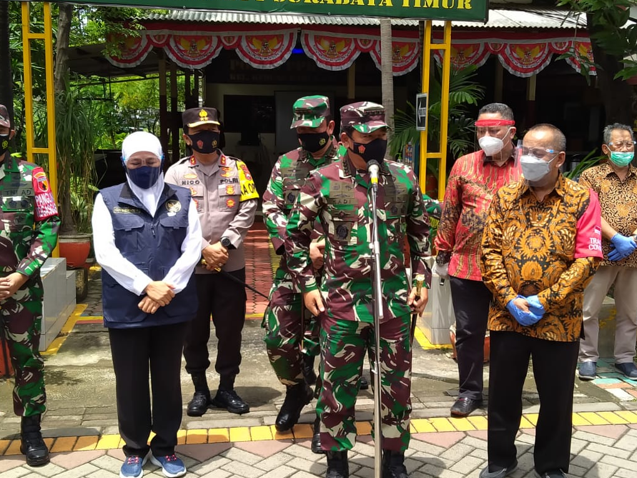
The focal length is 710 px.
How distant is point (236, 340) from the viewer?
4.67 meters

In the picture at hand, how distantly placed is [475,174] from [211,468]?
245 cm

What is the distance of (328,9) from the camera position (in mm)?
5678

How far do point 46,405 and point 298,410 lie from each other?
5.46 ft

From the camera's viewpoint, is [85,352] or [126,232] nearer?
[126,232]

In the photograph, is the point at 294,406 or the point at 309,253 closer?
the point at 309,253

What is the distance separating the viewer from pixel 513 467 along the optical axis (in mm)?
3860

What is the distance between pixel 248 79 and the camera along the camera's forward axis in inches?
515

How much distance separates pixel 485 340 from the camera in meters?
5.25

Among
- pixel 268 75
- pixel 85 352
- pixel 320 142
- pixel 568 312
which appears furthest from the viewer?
pixel 268 75

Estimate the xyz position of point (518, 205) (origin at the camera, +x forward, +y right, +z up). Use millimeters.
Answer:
(3654, 1039, 172)

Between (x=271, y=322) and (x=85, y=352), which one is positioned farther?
(x=85, y=352)

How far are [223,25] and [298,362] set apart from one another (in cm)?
650

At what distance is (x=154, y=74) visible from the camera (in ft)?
58.3

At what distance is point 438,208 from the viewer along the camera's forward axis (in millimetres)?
4047

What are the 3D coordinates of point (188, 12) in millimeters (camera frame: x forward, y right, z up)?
(9798, -1787, 3121)

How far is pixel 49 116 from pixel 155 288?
305 cm

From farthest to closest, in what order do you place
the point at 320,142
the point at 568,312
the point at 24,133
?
the point at 24,133, the point at 320,142, the point at 568,312

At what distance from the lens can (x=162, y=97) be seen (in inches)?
466

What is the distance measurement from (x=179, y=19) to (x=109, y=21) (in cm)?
90

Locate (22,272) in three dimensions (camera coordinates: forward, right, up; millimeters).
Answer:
(3935, -1610, -182)

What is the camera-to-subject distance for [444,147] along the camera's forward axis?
636cm

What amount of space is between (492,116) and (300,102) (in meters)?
1.32
